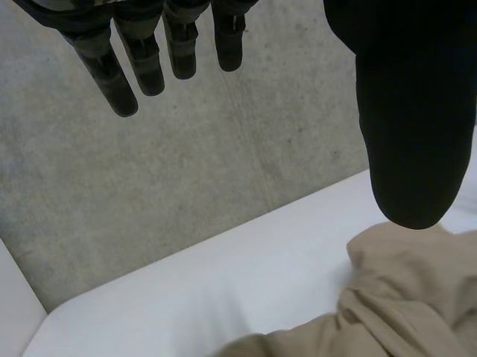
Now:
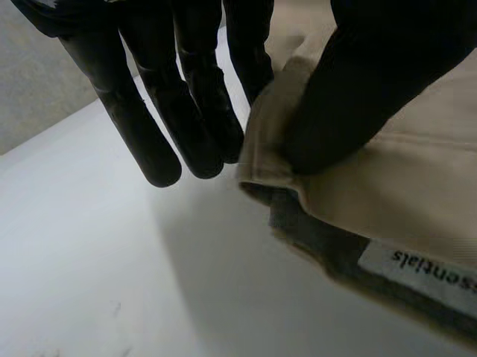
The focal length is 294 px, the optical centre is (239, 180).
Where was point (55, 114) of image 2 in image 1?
[135, 263]
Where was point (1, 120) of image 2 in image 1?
[92, 265]
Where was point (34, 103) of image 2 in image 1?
[122, 253]
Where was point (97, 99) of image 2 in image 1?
[172, 254]
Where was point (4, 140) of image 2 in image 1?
[88, 281]
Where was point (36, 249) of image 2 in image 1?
out of view
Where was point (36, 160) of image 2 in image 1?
[120, 325]
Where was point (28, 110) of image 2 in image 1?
[115, 258]
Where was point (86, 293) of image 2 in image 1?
out of view
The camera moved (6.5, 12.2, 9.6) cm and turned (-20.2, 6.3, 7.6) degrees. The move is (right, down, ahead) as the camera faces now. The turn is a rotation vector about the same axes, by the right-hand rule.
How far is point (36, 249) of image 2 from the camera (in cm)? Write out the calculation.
Same point in image 1: out of view, so can't triangulate
Estimated depth: about 22.2 cm
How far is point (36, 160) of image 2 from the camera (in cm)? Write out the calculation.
Same point in image 1: (120, 325)
Lens distortion: small
Without the rotation = (120, 325) rotated by (20.2, -6.3, -7.6) degrees = (109, 230)
Disparity in x = 109 - 36 = 73 px
Pixels from centre = 109 - 239 = -130 px
Depth = (focal length * move right - pixels from centre * move ahead) / disparity = (294 * 6.5 - (-130) * 9.6) / 73 = (1911 - (-1248)) / 73 = 3159 / 73 = 43.3 cm
